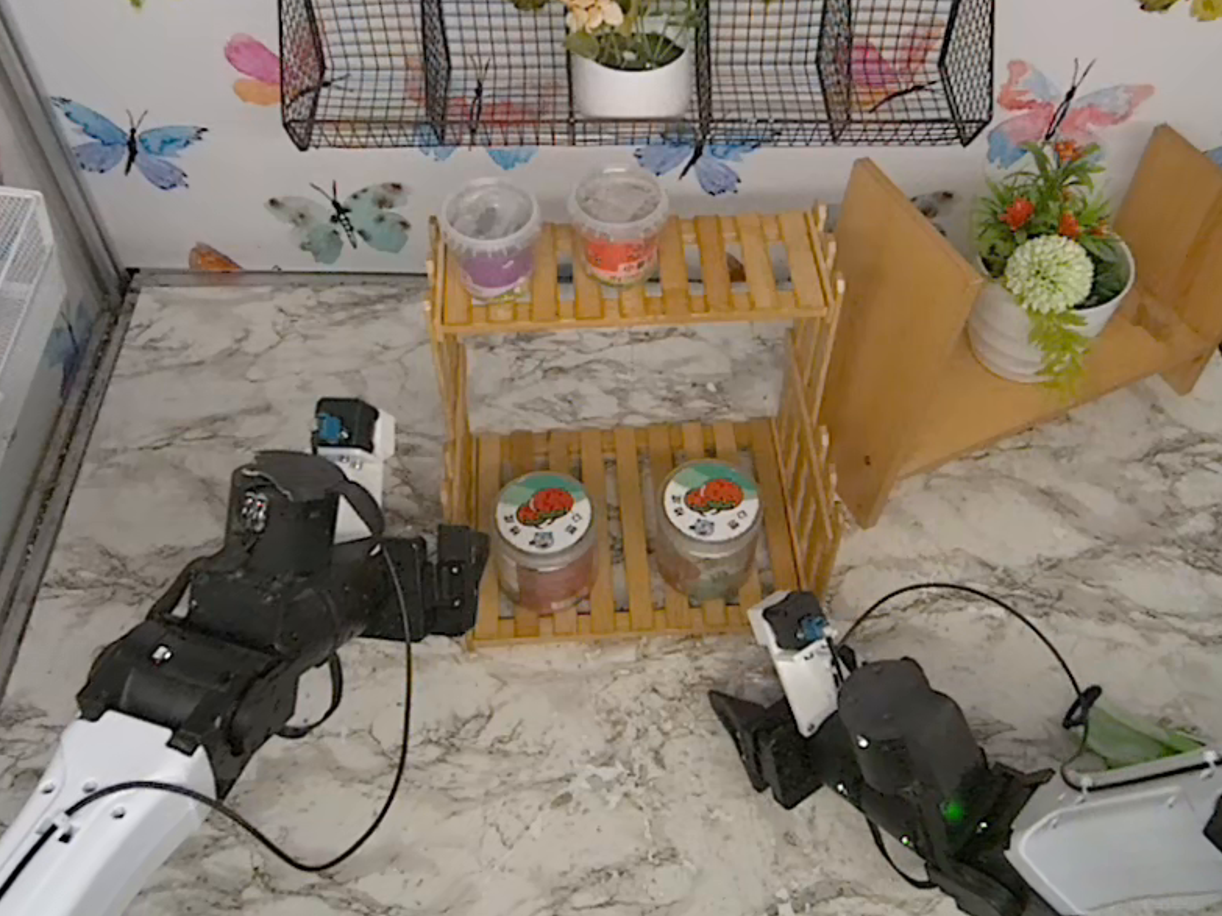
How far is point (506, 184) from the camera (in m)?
0.810
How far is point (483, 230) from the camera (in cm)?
79.5
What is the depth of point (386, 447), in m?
0.726
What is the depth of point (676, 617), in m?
0.964
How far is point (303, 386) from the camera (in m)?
1.148
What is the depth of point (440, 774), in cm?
90.3
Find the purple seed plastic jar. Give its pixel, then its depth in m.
(492, 220), 0.801 m
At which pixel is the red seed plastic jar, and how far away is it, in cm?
(620, 211), 80.5 cm
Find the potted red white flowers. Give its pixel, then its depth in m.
(1055, 278), 0.921 m
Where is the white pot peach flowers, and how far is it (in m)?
(628, 63), 0.945 m
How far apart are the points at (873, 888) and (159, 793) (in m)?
0.546
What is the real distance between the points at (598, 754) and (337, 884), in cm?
21.1
